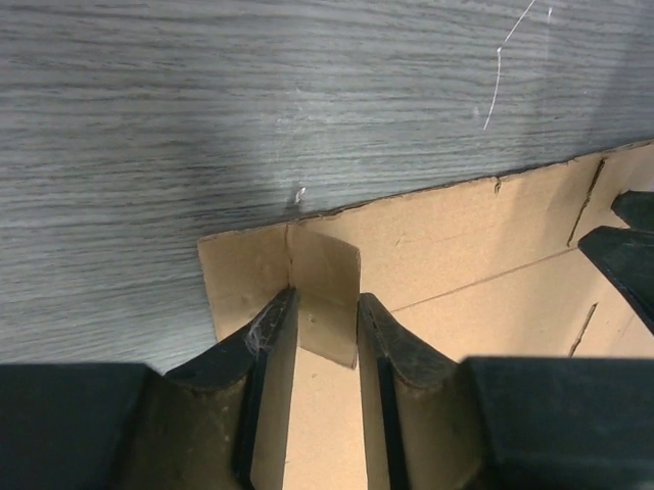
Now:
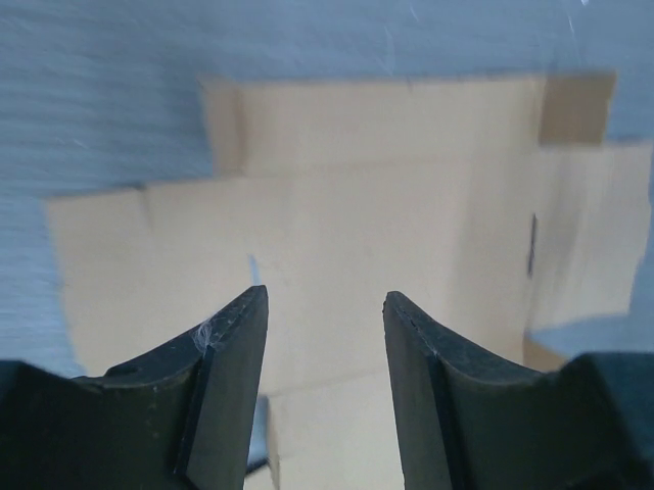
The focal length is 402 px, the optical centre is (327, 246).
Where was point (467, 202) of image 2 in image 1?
[541, 286]
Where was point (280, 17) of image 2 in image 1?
[299, 42]
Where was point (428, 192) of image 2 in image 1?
[499, 287]
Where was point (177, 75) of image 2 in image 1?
[62, 201]
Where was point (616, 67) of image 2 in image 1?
out of view
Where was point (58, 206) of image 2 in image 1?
out of view
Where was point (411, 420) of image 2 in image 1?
on the gripper
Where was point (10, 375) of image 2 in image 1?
on the gripper
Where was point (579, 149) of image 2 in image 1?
out of view
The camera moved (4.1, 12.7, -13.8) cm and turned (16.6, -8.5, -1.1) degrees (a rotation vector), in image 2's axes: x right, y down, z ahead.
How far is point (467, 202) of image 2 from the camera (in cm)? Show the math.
Match in image 1: (541, 286)
Lens distortion: small
Without the rotation = (541, 286) rotated by (-16.6, 8.5, 1.1) degrees = (645, 428)
Shift in y = 428 - 202 = 226 px
Pixels from centre = 428 - 246 = 182 px
Depth = (focal length * move down - pixels from centre * move ahead) / shift = (402 * 12.7 - 182 * (-13.8)) / 226 = (5105.4 - (-2511.6)) / 226 = 7617 / 226 = 33.7 cm
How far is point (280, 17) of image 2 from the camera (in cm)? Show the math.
Match in image 1: (299, 42)
Lens distortion: small
Without the rotation = (299, 42) rotated by (-16.6, 8.5, 1.1) degrees = (361, 173)
Shift in y = 173 - 17 = 156 px
Pixels from centre = 173 - 246 = -73 px
Depth = (focal length * move down - pixels from centre * move ahead) / shift = (402 * 12.7 - (-73) * (-13.8)) / 156 = (5105.4 - 1007.4) / 156 = 4098 / 156 = 26.3 cm
